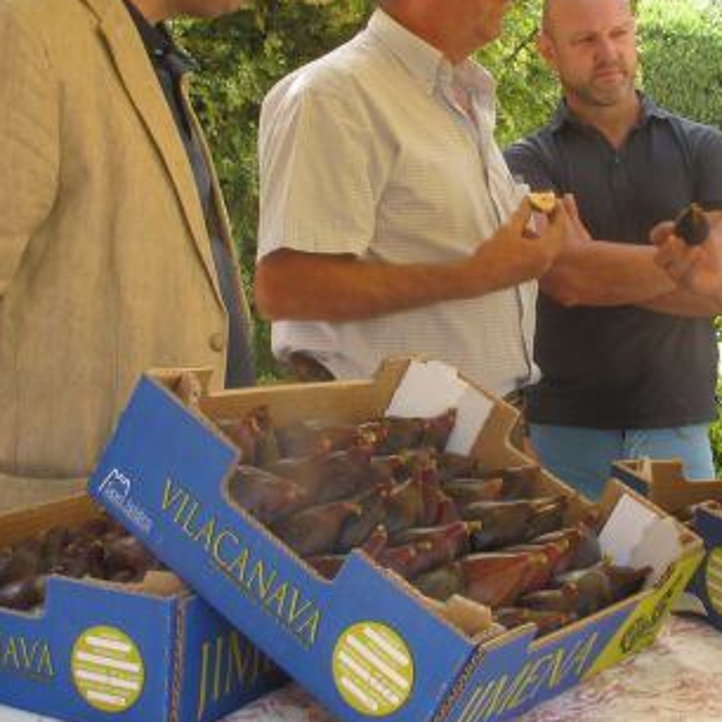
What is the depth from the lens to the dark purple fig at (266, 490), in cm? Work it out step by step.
Edges: (231, 474), (297, 508)
True span parallel to the image plane ≈ 7.5 cm
Span in pixels = √((297 - 231)² + (508 - 474)²) = 74 px
Focal length ≈ 1570 px
Depth = focal length · true span / span in pixels = 1570 · 7.5 / 74 = 159.1 cm
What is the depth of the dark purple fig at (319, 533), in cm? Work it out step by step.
Edges: (277, 533), (358, 519)
True span parallel to the image plane ≈ 8.2 cm
Span in pixels = √((358 - 277)² + (533 - 519)²) = 82 px
Depth = focal length · true span / span in pixels = 1570 · 8.2 / 82 = 157.0 cm
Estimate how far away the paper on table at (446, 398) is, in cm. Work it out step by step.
Edges: (399, 380), (484, 428)
True span parallel to the image plane ≈ 12.2 cm
Span in pixels = √((484 - 399)² + (428 - 380)²) = 98 px
Depth = focal length · true span / span in pixels = 1570 · 12.2 / 98 = 195.4 cm
